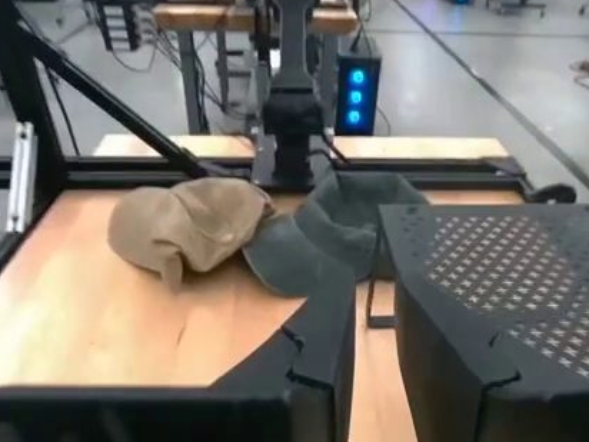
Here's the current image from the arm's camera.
### what is distance between point (308, 125) and point (479, 424)
[inches]
24.7 in

### Identify the one closer to the camera: point (213, 152) or point (479, 424).
point (479, 424)

### Point (308, 125) is how far from the camera (inches)?
26.2 in

### Can you tell how far point (220, 26) is from the camera (inches)?
68.5 in

### Check whether point (385, 365) lies at a greater depth than point (545, 262). True or false?
true

### What's the z-distance of point (479, 96) from the camera (inches)?
125.4 in

### Find the real distance, not the image one, between point (545, 262) and point (385, 365). [inches]
7.3 in

